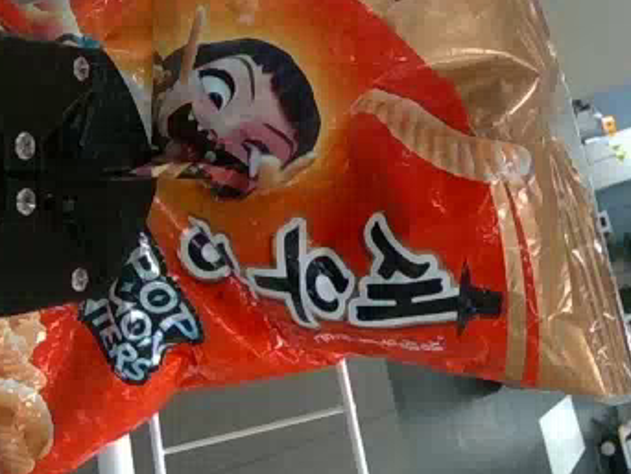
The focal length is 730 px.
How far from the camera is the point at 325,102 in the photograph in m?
0.166

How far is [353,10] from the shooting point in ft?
0.521

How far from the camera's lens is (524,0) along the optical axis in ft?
0.505

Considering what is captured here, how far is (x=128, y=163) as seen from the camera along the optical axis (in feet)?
0.570

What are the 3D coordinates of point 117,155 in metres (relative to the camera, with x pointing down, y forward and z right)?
(-0.019, 0.169, -0.044)

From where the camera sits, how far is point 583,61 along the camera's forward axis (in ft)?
5.450

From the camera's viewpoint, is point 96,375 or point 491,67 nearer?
point 491,67

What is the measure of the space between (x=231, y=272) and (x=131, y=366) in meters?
0.043

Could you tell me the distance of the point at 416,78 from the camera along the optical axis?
0.158 metres

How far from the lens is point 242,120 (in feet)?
0.562

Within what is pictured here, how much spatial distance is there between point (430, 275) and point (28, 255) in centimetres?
8.8

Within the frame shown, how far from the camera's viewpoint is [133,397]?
0.720 feet

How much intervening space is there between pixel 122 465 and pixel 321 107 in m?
0.183

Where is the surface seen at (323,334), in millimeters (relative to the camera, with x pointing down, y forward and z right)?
(26, 198, 3)

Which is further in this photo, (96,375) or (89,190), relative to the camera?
(96,375)

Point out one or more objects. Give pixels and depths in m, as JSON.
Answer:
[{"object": "orange bag", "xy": [353, 135], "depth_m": 0.167}]
